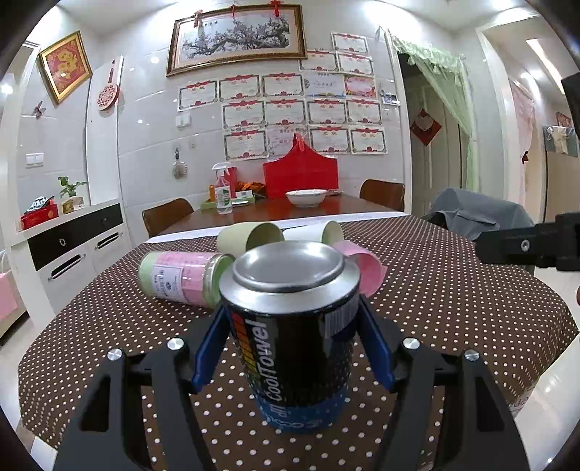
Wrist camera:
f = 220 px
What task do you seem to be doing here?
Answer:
I seem to be grasping or placing a dark, silver-lidded container upright on the table.
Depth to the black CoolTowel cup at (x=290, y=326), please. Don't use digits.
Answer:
seventy-six millimetres
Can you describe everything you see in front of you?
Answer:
I'm looking across a round table with a dark, dotted cloth, where a dark container with a silver lid stands between my gripper's fingers and several green and pink containers lie behind it. Farther back there is a wooden table with a white bowl and a spray bottle, with chairs around it. The white wall behind has rows of certificates and a large framed picture, and there is a doorway with a pale green curtain to the right.
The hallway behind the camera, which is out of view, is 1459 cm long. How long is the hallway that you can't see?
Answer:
1459 cm
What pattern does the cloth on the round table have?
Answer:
Small light dots on dark brown
